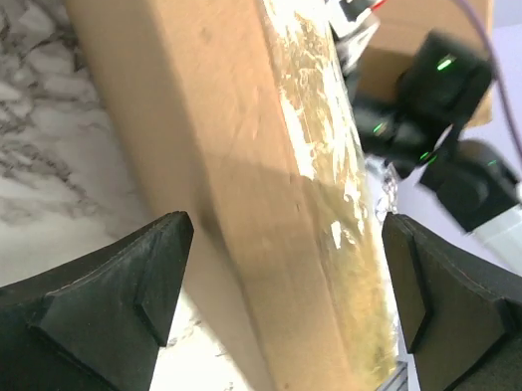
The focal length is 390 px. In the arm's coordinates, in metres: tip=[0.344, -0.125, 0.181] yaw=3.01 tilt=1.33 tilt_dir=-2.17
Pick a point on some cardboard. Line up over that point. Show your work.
Cardboard: pixel (412, 16)
Spot straight below the gripper: (43, 228)
Gap right in the picture ≈ 0.293 m
Gap up in the picture ≈ 0.249 m
Picture right, in the arm's axes = (cos(yaw), sin(yaw)) = (cos(3.01), sin(3.01)) = (-0.991, 0.131)
Picture up, in the arm's axes = (-sin(yaw), cos(yaw)) = (-0.131, -0.991)
Move = gap right × picture right + gap up × picture up = 0.293 × (-0.991, 0.131) + 0.249 × (-0.131, -0.991) = (-0.323, -0.208) m
New position = tip + move = (0.344, -0.125) + (-0.323, -0.208) = (0.021, -0.333) m
Length of the move = √((-0.323)² + (-0.208)²) = 0.384 m
Already lined up (within 0.02 m)? 0.384 ≥ 0.02, so no
